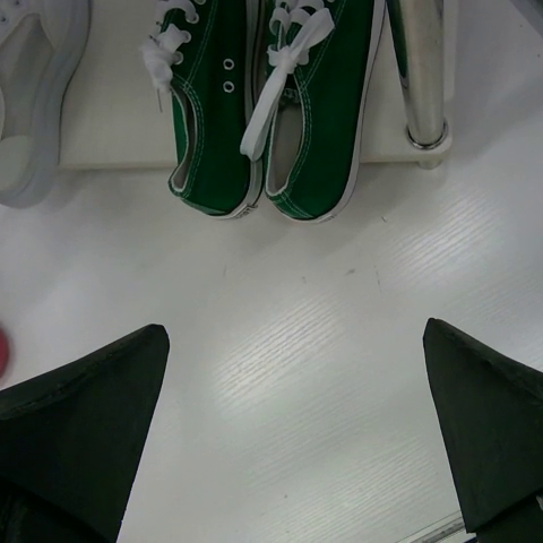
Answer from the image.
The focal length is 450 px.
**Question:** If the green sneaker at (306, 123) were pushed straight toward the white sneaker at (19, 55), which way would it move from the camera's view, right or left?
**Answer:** Left

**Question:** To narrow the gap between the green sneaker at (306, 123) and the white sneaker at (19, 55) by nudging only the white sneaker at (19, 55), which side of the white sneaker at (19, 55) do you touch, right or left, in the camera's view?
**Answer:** Left

